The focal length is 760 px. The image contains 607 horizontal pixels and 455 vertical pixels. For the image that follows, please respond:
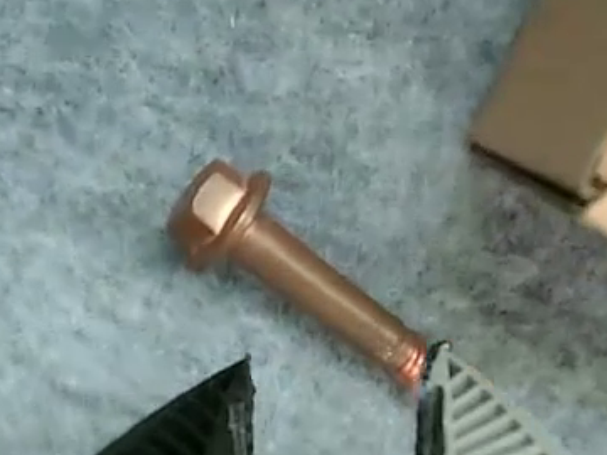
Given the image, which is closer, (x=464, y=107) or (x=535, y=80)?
(x=535, y=80)

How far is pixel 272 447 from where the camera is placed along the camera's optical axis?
14.8 cm

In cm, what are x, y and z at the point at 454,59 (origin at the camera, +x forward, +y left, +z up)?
(13.3, -2.6, 2.9)

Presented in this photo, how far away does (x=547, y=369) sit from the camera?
147 mm

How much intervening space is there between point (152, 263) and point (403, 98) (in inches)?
2.12

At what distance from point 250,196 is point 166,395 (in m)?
0.044

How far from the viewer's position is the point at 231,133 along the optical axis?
13.4 centimetres

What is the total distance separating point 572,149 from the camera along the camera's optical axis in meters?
0.093

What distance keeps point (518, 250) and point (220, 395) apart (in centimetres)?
6.2

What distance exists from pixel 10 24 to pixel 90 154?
2.4 centimetres

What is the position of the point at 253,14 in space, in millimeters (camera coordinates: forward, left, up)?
(130, 8, 36)

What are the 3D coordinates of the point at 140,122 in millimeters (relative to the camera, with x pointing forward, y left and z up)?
(133, 28, 18)

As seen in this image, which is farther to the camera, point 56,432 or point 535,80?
point 56,432

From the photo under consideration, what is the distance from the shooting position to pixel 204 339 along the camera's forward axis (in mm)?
142

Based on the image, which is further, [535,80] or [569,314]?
[569,314]

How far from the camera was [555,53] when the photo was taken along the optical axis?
0.369 feet

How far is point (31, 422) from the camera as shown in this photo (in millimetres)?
144

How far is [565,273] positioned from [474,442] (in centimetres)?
5.3

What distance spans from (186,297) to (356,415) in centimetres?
4.1

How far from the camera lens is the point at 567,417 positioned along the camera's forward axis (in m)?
0.150

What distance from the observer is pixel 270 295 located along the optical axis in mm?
141
